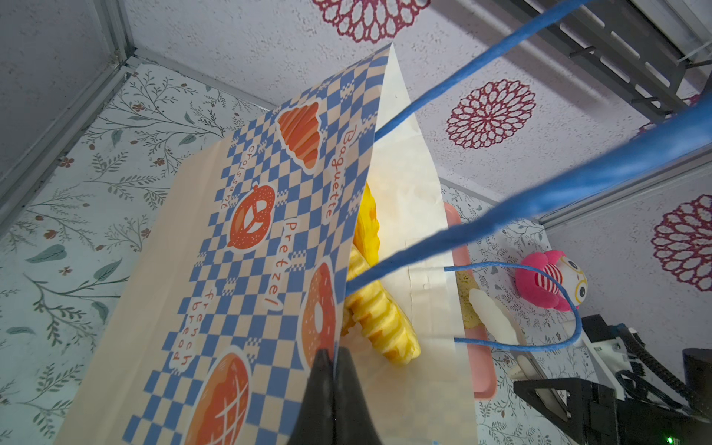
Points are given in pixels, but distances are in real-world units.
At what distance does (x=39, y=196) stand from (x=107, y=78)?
24.5 centimetres

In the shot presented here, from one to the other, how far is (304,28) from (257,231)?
16.68 inches

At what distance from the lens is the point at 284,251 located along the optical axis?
0.152 metres

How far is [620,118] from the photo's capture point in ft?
1.738

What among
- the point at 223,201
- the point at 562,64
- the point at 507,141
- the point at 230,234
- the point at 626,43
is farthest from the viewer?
the point at 507,141

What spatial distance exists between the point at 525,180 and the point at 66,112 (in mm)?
1023

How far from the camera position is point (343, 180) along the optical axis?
0.425ft

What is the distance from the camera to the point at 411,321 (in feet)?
0.857

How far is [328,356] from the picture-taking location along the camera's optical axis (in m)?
0.085

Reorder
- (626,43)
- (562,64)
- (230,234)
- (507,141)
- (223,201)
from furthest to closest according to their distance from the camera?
(507,141)
(562,64)
(626,43)
(223,201)
(230,234)

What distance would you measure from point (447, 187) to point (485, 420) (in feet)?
1.560

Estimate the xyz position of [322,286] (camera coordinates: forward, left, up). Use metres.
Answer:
(0.108, 0.006, -0.027)

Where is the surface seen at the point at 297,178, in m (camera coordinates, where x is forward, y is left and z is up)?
(0.169, 0.026, 0.026)

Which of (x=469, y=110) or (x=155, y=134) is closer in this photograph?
(x=155, y=134)

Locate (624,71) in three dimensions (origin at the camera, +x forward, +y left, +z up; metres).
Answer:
(0.346, -0.400, 0.193)

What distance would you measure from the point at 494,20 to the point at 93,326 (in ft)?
2.289

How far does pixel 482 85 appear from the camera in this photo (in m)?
0.503

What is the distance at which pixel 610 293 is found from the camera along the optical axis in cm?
66.3

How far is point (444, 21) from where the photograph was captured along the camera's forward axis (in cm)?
41.9

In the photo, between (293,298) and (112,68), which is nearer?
(293,298)

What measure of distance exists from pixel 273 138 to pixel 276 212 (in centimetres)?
6.5

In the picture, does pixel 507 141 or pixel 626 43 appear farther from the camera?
pixel 507 141

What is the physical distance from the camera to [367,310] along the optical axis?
220 millimetres
